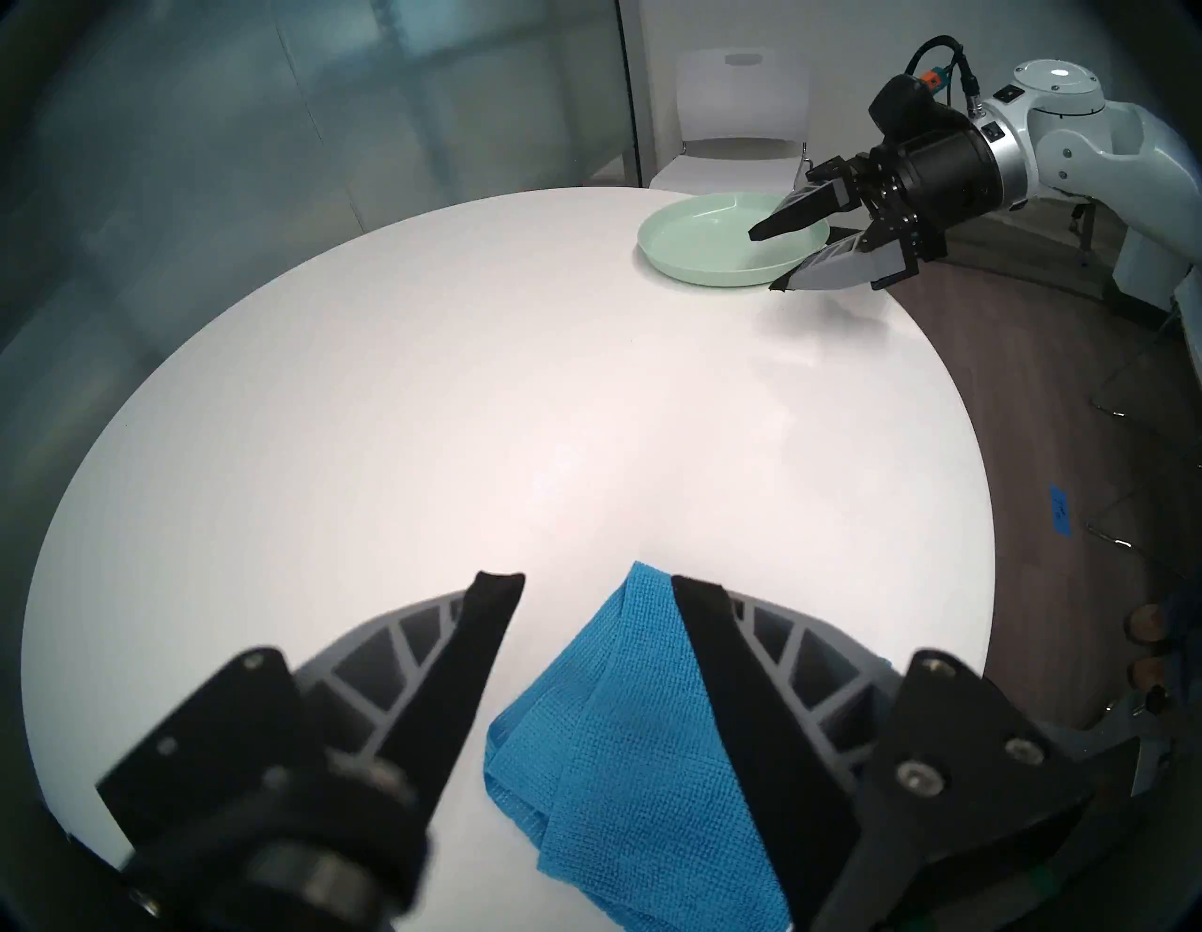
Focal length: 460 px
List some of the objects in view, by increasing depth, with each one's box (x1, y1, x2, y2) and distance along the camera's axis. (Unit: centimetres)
blue cloth: [484, 564, 789, 932], 16.4 cm
light green plate: [638, 193, 829, 287], 45.9 cm
white plastic chair: [650, 48, 810, 196], 135.5 cm

